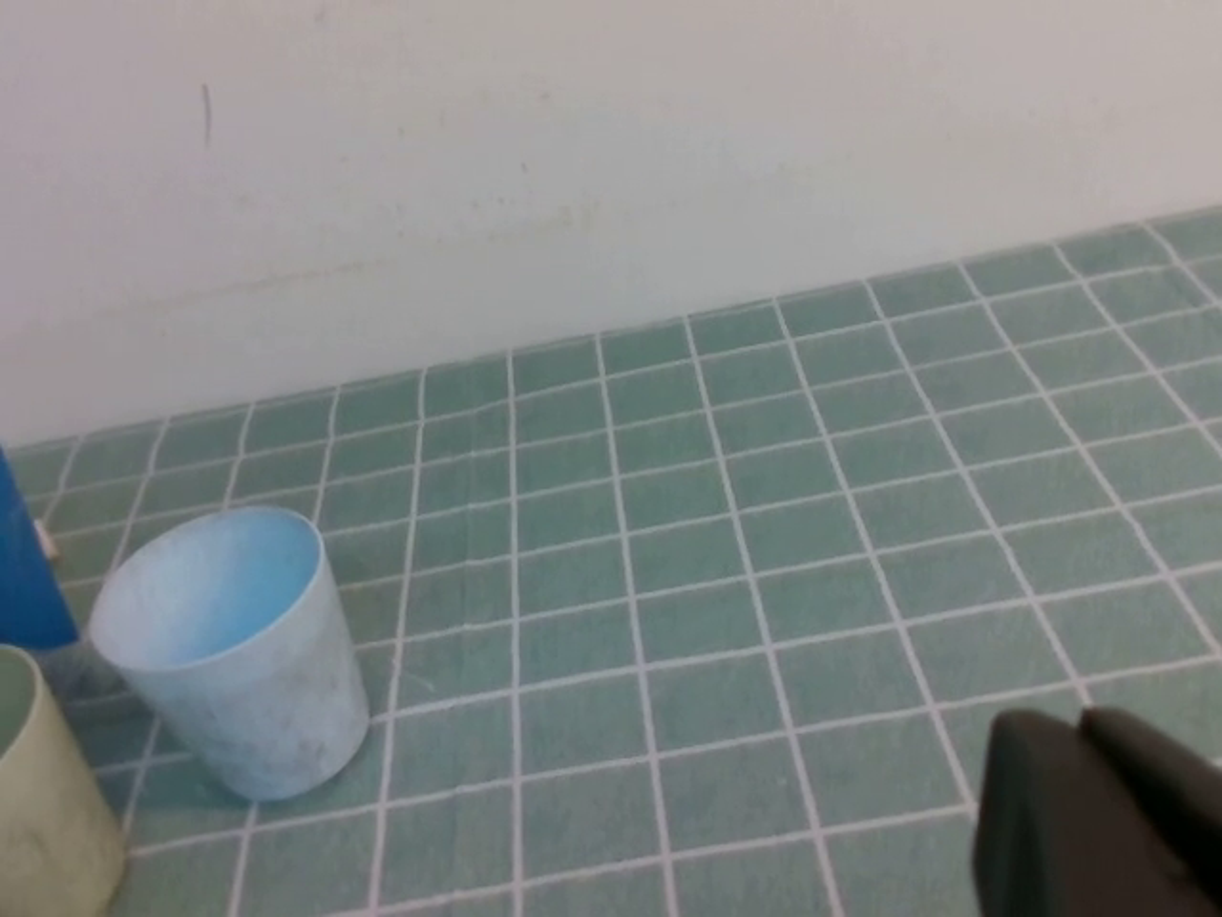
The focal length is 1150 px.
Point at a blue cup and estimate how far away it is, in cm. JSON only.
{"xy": [241, 652], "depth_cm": 34.9}
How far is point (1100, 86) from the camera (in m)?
0.543
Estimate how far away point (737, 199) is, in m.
0.561
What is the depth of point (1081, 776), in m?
0.096
